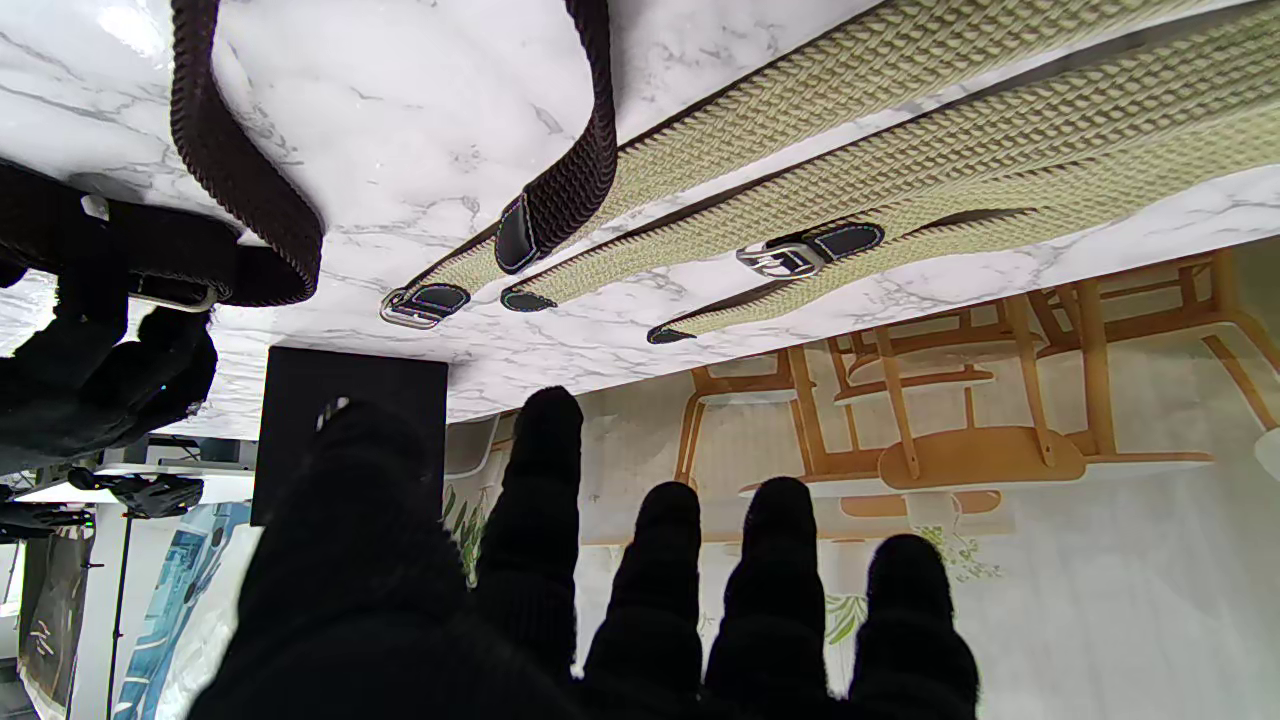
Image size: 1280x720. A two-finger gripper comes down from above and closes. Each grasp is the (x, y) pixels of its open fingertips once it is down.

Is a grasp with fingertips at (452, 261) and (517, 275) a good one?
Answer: No

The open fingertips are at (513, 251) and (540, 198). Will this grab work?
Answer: No

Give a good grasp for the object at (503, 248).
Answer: [[511, 176], [605, 211]]

